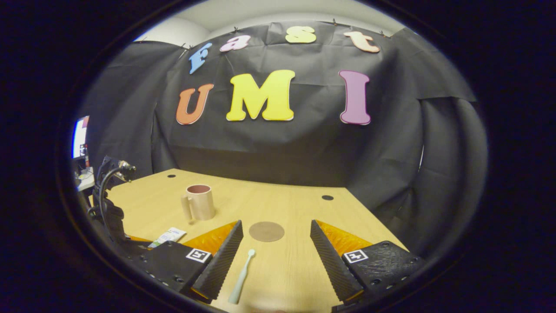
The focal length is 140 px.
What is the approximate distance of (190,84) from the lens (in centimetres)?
67.1

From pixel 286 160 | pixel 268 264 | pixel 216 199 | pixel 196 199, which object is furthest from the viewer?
pixel 286 160

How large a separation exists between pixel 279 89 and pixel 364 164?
598mm

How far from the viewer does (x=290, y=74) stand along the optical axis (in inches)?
22.65

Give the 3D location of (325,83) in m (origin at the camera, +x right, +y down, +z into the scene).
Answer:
(0.239, -0.471, 0.554)

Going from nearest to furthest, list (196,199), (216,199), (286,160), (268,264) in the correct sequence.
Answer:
(268,264)
(196,199)
(216,199)
(286,160)

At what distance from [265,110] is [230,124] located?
0.202m

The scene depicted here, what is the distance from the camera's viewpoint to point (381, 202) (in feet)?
1.941

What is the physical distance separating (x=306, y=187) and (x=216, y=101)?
0.717m

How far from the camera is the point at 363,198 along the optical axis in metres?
0.650

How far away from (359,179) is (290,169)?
1.211ft

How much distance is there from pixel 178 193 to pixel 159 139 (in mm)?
634

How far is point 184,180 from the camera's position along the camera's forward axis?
66.0cm

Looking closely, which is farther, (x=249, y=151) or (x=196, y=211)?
(x=249, y=151)

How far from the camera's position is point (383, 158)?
56.8cm

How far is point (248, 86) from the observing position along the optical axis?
0.627 meters

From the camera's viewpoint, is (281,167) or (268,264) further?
(281,167)

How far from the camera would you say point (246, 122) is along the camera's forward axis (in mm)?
672

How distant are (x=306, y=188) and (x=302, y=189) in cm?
2.6

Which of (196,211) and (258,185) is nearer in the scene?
(196,211)

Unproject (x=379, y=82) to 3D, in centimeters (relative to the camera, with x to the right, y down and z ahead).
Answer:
(53.9, -51.4, 47.0)

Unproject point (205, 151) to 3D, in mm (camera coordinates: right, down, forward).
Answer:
(-404, -117, 740)

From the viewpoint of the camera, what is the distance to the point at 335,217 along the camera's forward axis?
1.402 ft
